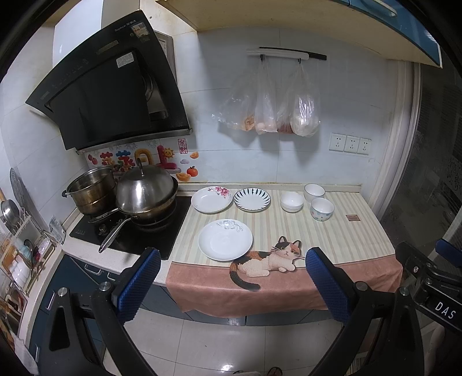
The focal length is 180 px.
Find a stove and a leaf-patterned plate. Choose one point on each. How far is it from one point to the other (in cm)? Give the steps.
Stove: pixel (132, 239), depth: about 66.9 cm
Leaf-patterned plate: pixel (247, 199), depth: about 87.4 cm
Gap across the image: about 54.1 cm
Depth gap = 87.4 - 66.9 = 20.5 cm
Distance = sqrt(gap across the image^2 + depth gap^2) = sqrt(54.1^2 + 20.5^2) = 57.9 cm
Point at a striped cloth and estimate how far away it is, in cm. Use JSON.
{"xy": [344, 240], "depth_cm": 61.1}
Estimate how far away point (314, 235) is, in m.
0.654
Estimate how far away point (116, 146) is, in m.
0.844
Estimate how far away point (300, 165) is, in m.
0.828
